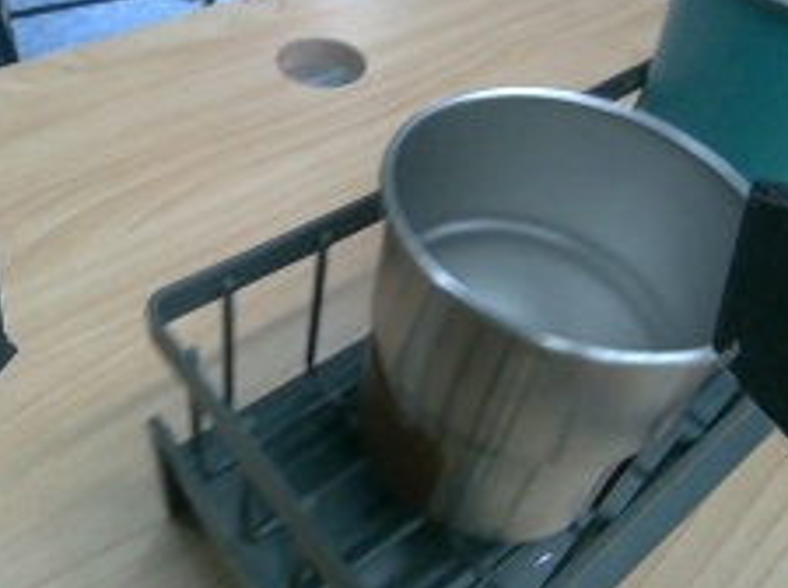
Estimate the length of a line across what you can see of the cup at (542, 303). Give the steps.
Real span ≈ 10.5 cm
Endpoints: (504, 537), (577, 95)
Span in the image = √((577 − 504)² + (537 − 95)²) = 448 px
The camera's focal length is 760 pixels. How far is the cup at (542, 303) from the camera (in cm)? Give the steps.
Depth = focal length × real span / span in the image = 760 × 10.5 / 448 = 17.8 cm
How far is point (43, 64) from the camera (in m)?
0.407
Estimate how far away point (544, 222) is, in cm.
19.6
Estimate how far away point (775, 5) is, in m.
0.162
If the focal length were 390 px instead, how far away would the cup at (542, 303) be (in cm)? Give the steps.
Depth = focal length × real span / span in the image = 390 × 10.5 / 448 = 9.1 cm
